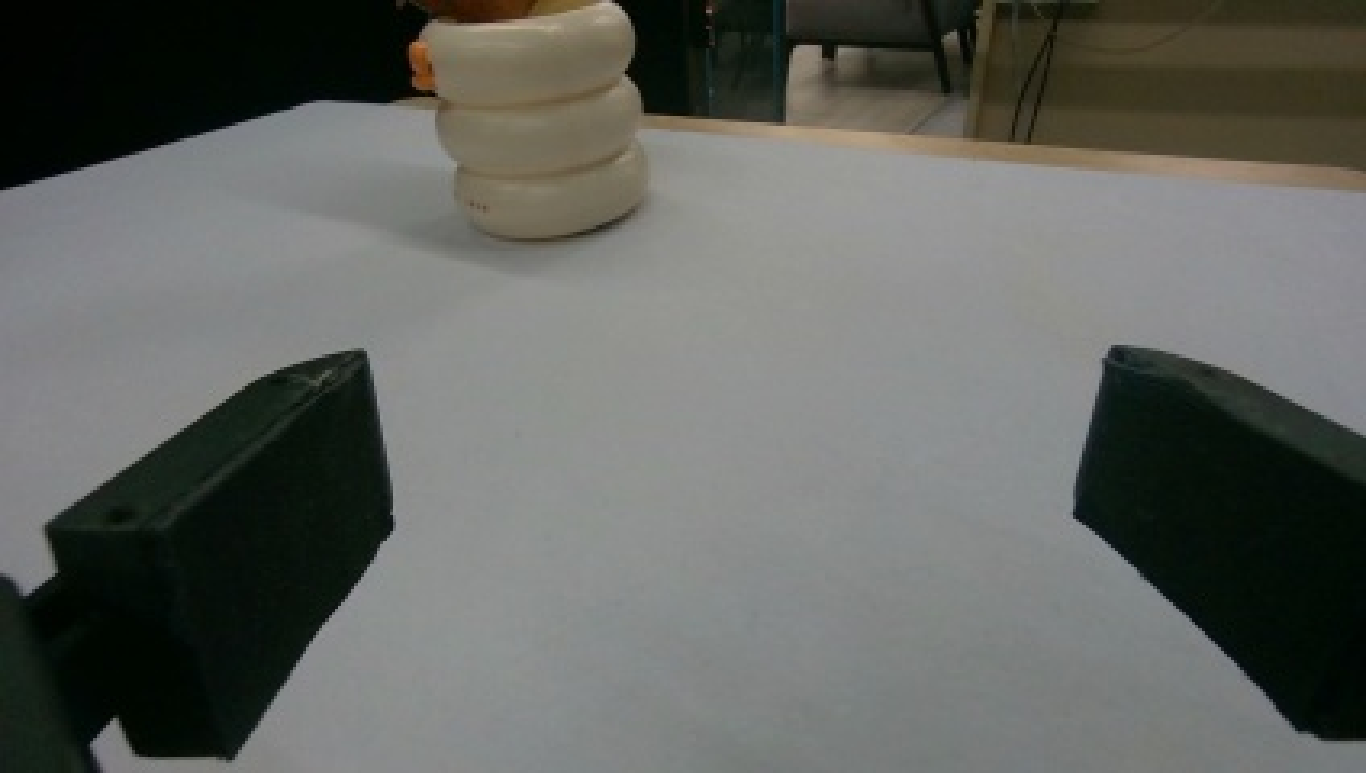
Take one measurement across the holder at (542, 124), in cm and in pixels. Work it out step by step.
Actual span: about 9.8 cm
Edge pixels: (436, 124), (642, 112)
Apparent span = sqrt((642 - 436)^2 + (124 - 112)^2) = 206 px
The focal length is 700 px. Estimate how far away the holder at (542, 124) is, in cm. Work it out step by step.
Depth = focal length * actual span / apparent span = 700 * 9.8 / 206 = 33.3 cm
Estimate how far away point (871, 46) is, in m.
3.23
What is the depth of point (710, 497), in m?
0.20
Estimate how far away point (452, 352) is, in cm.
27.4
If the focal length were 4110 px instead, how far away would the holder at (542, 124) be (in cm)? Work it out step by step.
Depth = focal length * actual span / apparent span = 4110 * 9.8 / 206 = 195.5 cm
